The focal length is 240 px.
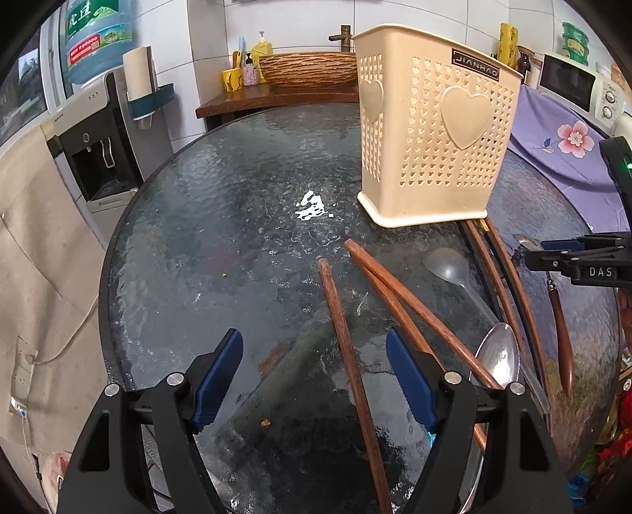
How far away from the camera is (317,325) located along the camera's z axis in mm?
147

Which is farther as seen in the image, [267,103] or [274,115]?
[267,103]

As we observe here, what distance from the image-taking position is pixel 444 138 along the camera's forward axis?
0.462ft

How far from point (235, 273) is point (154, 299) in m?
0.072

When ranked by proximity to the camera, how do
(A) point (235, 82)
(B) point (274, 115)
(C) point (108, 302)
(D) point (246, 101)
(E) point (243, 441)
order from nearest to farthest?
(E) point (243, 441) < (C) point (108, 302) < (B) point (274, 115) < (D) point (246, 101) < (A) point (235, 82)

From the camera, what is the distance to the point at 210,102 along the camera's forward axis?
2.213ft

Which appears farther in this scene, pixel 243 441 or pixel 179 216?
pixel 179 216

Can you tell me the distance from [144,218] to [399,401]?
0.980 ft

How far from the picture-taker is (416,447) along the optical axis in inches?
3.77

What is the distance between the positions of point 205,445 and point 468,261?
23.3 centimetres

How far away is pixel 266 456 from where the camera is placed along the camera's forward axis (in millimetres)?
96

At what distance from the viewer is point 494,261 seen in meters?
0.177

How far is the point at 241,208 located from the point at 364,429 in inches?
8.28

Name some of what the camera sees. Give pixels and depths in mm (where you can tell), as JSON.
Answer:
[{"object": "round glass counter", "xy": [205, 222]}, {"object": "clear plastic spoon", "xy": [450, 269]}, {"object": "brown chopstick", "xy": [348, 344], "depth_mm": 138}, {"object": "steel spoon", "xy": [498, 356], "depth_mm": 108}, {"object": "cream perforated basket", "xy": [435, 135], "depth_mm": 139}]

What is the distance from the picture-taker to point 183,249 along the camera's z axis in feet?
0.628

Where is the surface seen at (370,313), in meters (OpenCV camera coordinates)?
(0.035, 0.031, 0.152)

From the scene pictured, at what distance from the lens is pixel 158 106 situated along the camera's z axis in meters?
0.493

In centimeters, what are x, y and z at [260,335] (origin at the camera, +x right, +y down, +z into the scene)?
(-3.4, 4.3, 14.3)
